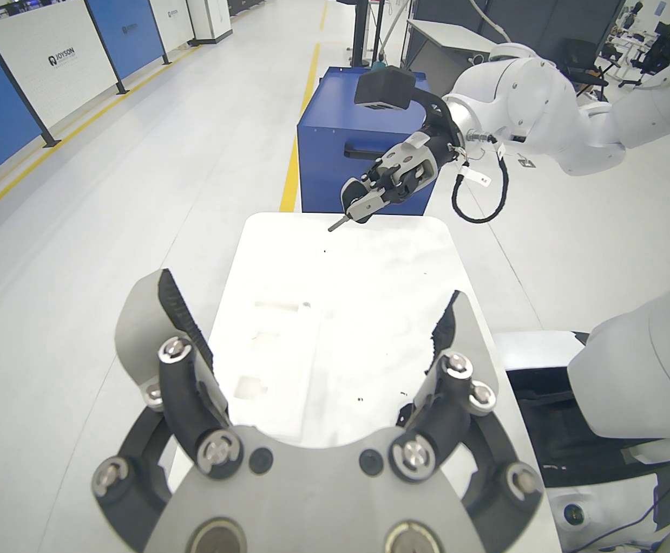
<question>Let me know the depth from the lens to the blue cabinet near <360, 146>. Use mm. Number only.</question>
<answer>706</answer>
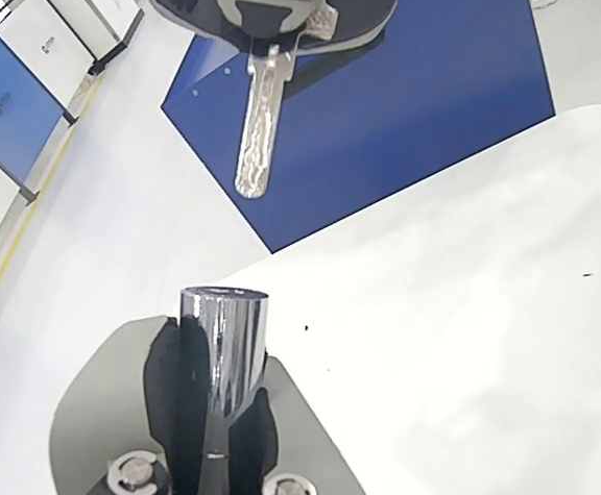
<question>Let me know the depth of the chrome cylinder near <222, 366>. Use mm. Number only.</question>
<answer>99</answer>
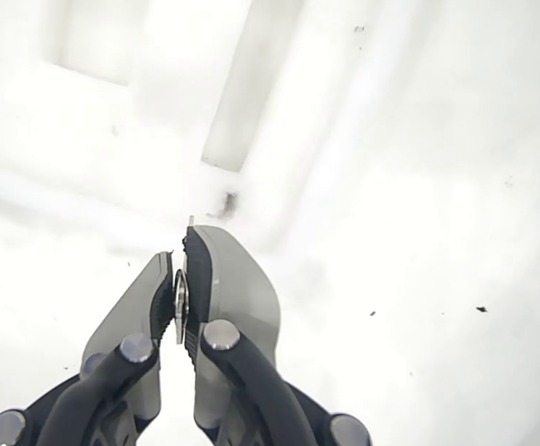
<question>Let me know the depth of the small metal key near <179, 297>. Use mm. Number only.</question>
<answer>110</answer>
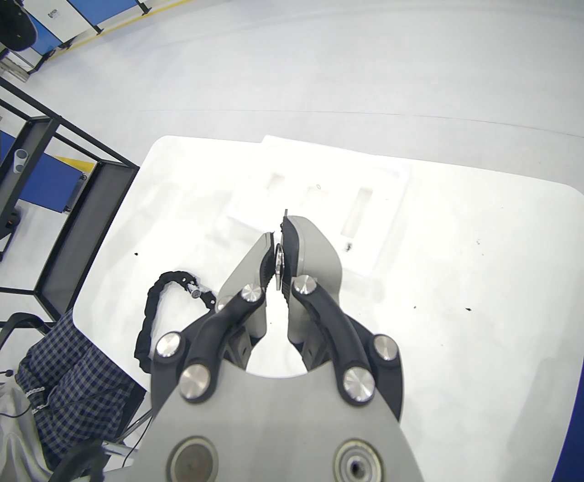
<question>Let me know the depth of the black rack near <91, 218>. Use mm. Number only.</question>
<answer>991</answer>
